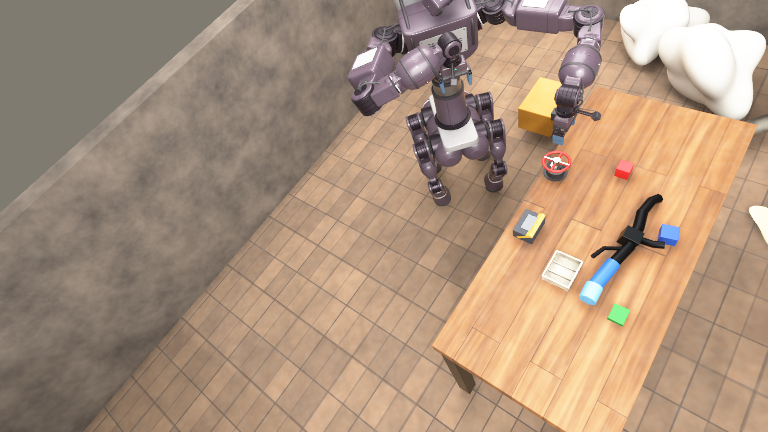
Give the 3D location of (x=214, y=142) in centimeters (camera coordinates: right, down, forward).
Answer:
(-99.0, -42.9, 253.4)

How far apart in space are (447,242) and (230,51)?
1651 millimetres

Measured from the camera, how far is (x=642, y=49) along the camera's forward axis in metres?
2.826

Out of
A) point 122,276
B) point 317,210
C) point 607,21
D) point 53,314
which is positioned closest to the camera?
point 53,314

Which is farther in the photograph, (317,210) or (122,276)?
(317,210)

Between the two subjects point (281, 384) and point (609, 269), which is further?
point (281, 384)

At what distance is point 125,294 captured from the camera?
2.467m

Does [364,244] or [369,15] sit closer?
[364,244]

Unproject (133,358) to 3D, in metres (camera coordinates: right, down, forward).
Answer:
(-1.550, 0.882, 2.685)

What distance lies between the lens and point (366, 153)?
3.208m

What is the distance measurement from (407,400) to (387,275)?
2.363 ft

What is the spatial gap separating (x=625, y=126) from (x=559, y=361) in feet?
3.448

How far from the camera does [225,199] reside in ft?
9.060

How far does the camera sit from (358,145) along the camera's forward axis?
128.82 inches

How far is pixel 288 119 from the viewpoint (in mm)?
2914

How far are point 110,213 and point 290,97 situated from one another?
1266mm

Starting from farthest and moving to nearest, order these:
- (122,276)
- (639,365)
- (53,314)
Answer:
1. (122,276)
2. (53,314)
3. (639,365)

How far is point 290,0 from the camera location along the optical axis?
8.402ft

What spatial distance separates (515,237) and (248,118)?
178.4cm

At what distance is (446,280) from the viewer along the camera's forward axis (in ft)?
8.270

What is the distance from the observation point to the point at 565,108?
1.506m

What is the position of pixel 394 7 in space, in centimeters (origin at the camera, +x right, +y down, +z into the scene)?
(8.0, -159.1, 331.1)

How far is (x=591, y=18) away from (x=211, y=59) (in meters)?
1.837
